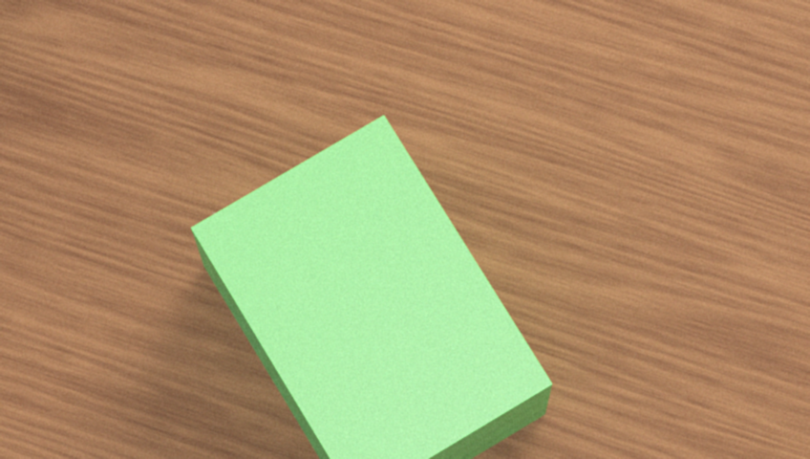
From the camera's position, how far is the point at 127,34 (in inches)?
27.68

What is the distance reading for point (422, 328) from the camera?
0.645m

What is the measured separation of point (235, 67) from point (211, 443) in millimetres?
93

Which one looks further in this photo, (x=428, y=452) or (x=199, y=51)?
(x=199, y=51)

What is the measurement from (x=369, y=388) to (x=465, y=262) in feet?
0.119

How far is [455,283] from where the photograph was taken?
0.648 m

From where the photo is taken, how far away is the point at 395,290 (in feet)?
2.124

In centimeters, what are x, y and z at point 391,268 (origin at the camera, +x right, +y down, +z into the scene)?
(-0.3, 0.9, 64.9)

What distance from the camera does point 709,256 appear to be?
2.260 ft

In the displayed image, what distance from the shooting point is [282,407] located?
26.80 inches

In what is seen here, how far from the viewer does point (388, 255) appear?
25.56 inches

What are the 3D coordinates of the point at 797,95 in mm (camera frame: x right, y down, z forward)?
(96, -33, 698)

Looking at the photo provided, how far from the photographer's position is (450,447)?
641 mm

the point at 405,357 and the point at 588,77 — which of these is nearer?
the point at 405,357

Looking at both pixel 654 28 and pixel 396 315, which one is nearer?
pixel 396 315

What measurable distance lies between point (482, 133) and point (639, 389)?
0.074 m

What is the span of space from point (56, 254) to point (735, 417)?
0.168 metres

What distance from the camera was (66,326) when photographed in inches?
27.00

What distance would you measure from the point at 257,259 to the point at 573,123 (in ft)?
0.310

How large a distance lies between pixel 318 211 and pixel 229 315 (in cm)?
4.8

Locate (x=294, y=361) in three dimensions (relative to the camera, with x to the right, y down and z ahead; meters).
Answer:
(-0.025, 0.030, 0.644)
